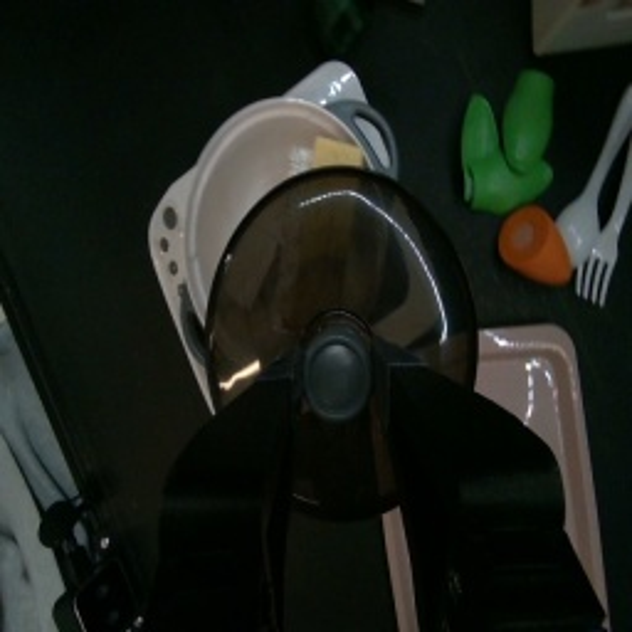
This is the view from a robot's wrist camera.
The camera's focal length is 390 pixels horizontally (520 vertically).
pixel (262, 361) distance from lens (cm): 14
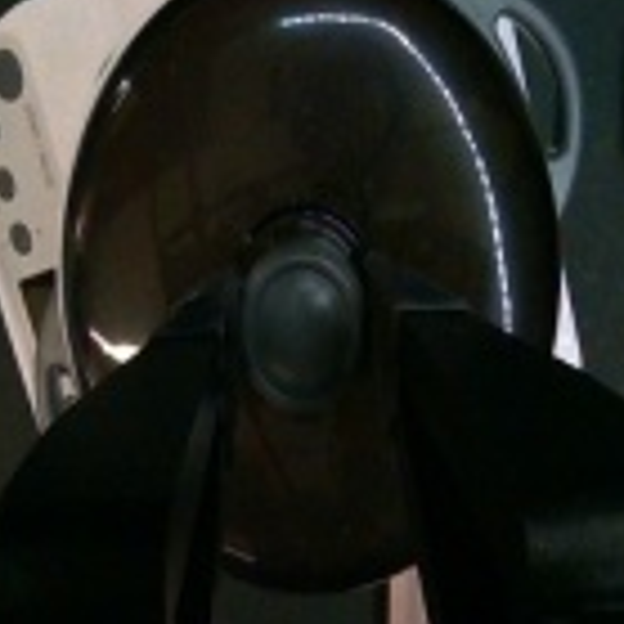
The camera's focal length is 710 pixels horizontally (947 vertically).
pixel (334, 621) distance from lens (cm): 30
